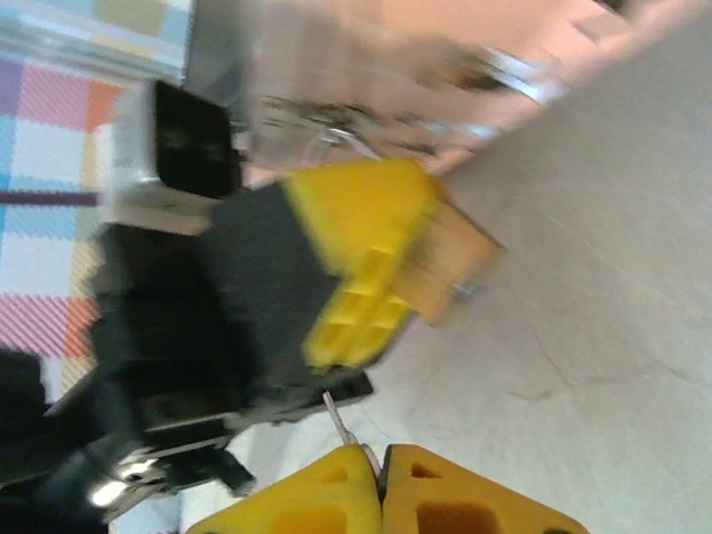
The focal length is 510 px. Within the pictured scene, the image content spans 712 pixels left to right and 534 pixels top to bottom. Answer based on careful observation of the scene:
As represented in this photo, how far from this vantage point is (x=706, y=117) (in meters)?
0.150

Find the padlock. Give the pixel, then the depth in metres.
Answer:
(454, 259), 0.137 metres

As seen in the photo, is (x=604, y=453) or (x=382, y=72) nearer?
(x=382, y=72)

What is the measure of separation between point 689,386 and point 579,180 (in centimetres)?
8.1

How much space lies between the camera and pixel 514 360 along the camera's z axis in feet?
0.674

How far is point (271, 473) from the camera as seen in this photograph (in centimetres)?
42.6

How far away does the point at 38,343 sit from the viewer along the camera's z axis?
735 millimetres

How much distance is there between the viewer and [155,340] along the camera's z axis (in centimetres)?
14.5

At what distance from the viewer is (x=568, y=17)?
0.109m

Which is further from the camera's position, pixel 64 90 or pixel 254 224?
pixel 64 90

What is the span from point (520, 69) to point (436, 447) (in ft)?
0.581

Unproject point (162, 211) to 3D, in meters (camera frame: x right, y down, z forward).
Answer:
(-0.071, -0.020, 0.190)

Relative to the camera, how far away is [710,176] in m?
0.147

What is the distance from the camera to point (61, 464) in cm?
19.0

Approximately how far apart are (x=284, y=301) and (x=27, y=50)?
33.92 inches

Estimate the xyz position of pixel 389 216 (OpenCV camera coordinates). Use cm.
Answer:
(0.9, -1.3, 13.7)

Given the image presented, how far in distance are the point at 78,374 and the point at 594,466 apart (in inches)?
30.09

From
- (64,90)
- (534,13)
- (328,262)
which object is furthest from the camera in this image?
(64,90)
